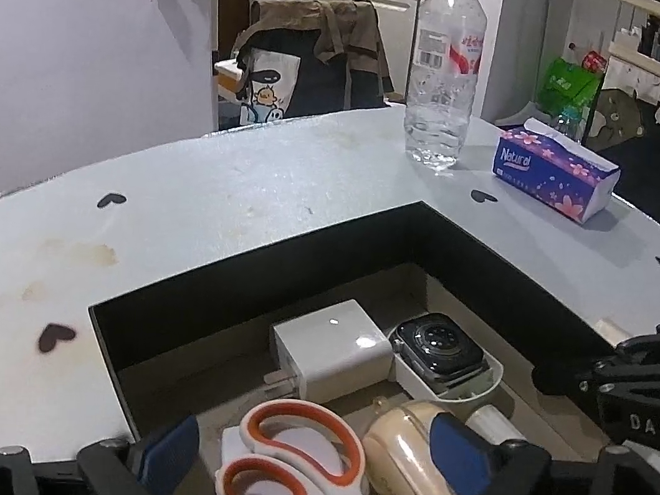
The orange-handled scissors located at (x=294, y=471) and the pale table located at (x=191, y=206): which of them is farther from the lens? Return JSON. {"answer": "pale table"}
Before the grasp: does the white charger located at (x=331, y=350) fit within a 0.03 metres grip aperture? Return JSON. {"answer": false}
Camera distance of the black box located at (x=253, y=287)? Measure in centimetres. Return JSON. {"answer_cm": 23}
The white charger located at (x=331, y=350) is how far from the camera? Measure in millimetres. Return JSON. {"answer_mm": 229}
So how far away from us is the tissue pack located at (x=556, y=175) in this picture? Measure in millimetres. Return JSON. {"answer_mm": 401}
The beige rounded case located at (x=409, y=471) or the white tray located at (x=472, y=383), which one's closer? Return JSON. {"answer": "beige rounded case"}
